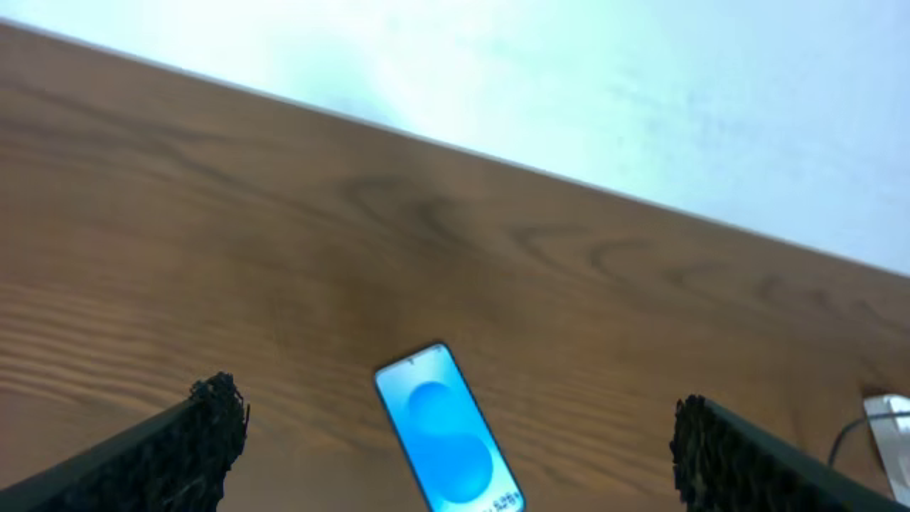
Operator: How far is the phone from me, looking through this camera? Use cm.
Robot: 38.8 centimeters.
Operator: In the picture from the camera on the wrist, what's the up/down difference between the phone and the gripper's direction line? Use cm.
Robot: 25.3 centimeters down.
